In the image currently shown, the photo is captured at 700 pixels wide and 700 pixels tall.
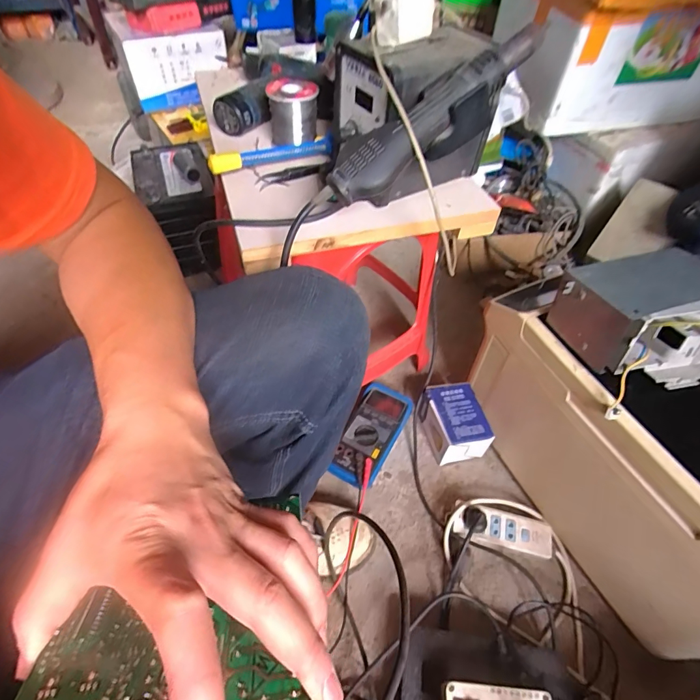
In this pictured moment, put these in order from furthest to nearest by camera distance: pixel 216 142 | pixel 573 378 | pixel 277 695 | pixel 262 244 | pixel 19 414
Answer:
pixel 216 142 → pixel 573 378 → pixel 262 244 → pixel 19 414 → pixel 277 695

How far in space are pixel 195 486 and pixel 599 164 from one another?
106.0 cm

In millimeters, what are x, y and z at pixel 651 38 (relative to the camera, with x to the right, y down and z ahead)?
(553, -571, 764)

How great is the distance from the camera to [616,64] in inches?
31.21

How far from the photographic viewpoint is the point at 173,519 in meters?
0.197

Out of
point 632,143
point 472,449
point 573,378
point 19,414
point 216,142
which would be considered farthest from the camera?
point 632,143

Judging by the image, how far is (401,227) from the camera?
45.1 cm

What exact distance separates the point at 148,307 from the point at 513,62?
36.9 cm

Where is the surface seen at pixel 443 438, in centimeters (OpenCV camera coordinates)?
(15.8, 15.0, 70.3)

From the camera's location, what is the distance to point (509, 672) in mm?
531

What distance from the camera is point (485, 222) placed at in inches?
19.25

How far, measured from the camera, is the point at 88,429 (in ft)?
1.070

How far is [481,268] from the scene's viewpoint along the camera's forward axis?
1.037m

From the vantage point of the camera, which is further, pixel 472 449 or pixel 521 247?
pixel 521 247

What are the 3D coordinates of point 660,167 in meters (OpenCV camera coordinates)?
(0.722, -0.425, 0.967)

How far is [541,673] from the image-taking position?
527mm

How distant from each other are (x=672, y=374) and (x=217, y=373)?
1.745 feet

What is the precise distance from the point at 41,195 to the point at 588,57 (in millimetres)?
933

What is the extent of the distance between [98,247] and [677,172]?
1245 mm

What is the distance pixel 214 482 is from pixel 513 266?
3.139ft

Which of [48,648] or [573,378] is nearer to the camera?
[48,648]

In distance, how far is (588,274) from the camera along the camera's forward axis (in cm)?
50.4
